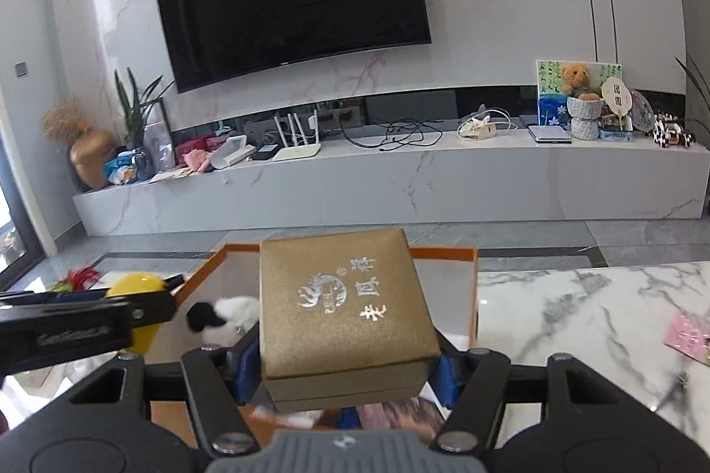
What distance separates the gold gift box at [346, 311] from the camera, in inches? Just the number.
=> 4.5
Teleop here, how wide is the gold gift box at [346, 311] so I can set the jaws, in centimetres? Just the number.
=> 5.1
